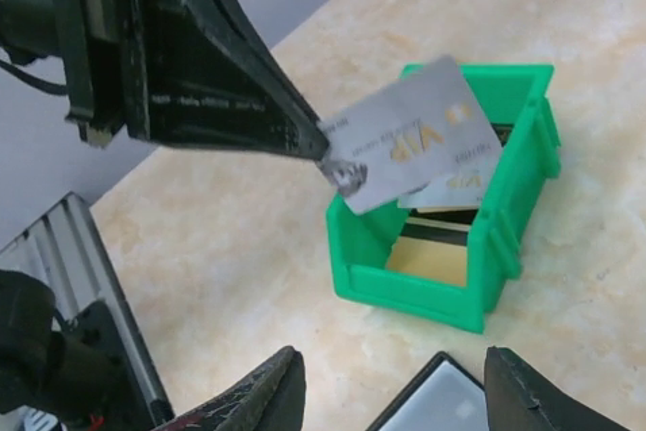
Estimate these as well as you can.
For the green bin at column 510, row 87 to line up with the gripper, a person would need to move it in this view to the left.
the depth move for the green bin at column 510, row 87 to reach the grey credit card, relative to the camera, is closer
